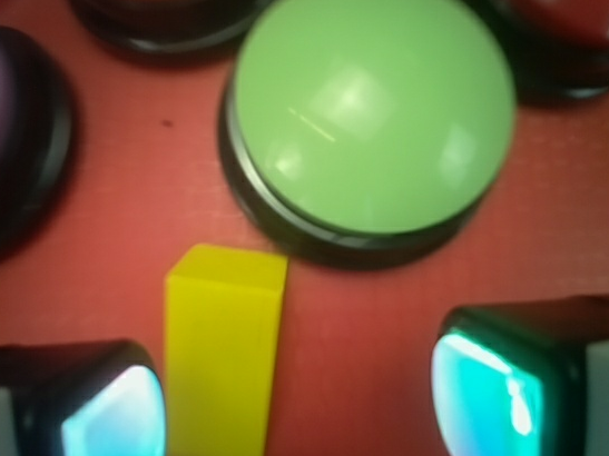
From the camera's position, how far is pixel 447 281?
0.388 ft

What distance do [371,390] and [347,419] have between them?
11 millimetres

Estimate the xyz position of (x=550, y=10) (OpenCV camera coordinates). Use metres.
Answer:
(0.070, -0.062, 0.097)

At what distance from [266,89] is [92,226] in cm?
7.3

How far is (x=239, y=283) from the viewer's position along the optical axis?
95 mm

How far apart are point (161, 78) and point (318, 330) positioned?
0.10 meters

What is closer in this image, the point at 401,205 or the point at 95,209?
the point at 401,205

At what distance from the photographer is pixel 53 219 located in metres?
0.12

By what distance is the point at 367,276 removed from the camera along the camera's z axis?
0.12 meters

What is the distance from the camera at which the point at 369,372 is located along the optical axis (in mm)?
114

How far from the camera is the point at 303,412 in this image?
11.2cm

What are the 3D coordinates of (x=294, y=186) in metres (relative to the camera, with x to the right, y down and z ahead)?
(-0.002, -0.010, 0.087)

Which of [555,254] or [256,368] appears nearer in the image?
[256,368]

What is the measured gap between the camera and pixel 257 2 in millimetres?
116

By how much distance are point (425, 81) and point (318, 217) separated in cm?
4.3

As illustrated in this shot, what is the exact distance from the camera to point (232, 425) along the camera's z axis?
0.330 ft

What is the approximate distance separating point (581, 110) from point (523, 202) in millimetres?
44

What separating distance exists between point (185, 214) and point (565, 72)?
12.9 centimetres

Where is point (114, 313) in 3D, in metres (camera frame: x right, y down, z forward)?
(-0.060, 0.027, 0.113)

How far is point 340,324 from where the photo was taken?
0.379 feet

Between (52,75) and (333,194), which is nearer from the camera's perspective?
(333,194)
